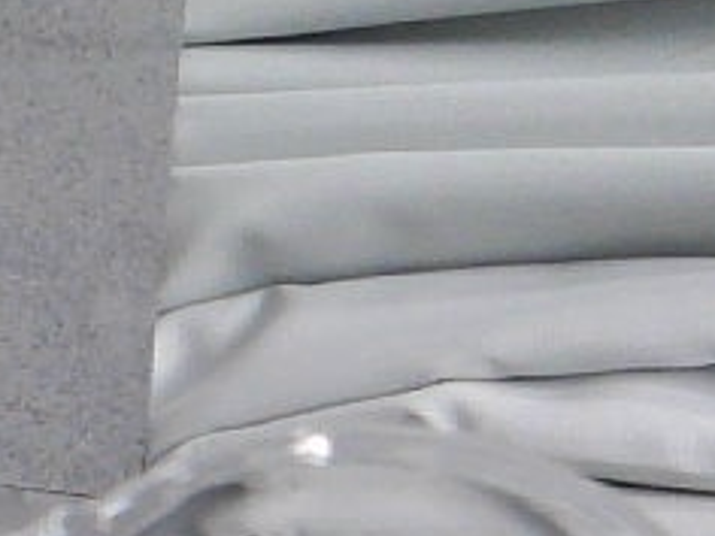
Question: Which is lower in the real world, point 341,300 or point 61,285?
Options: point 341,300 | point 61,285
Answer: point 61,285

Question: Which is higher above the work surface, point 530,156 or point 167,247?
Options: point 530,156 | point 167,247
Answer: point 530,156

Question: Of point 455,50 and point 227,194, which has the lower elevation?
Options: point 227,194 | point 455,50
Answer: point 227,194

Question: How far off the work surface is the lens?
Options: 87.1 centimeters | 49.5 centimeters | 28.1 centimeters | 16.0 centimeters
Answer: 28.1 centimeters

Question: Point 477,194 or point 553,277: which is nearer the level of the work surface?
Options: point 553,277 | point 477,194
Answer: point 477,194

